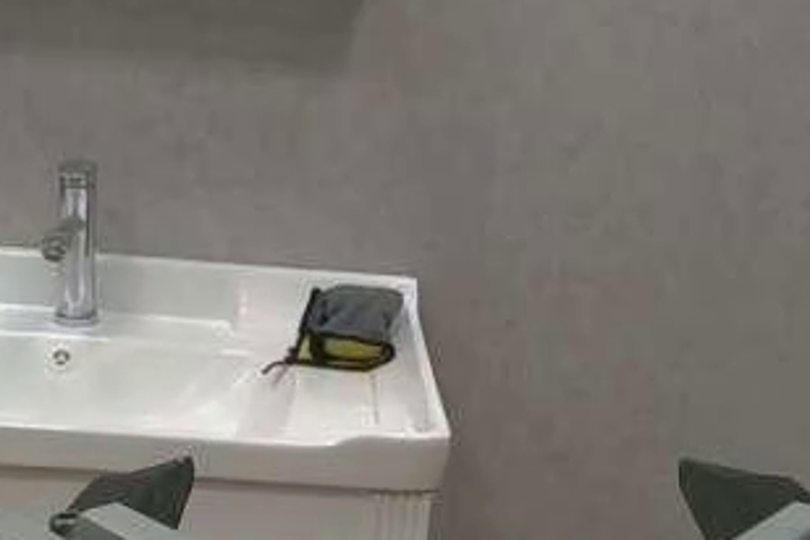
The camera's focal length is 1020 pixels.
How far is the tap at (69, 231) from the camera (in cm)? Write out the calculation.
Actual size: about 19.9 cm
Endpoints: (68, 161), (71, 326)
Apparent size = sqrt((71 - 68)^2 + (326 - 161)^2) = 165 px
Distance = focal length * actual size / apparent size = 1020 * 19.9 / 165 = 123.0 cm
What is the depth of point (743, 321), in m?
1.316
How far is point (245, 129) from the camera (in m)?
1.243
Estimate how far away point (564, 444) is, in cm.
134.8
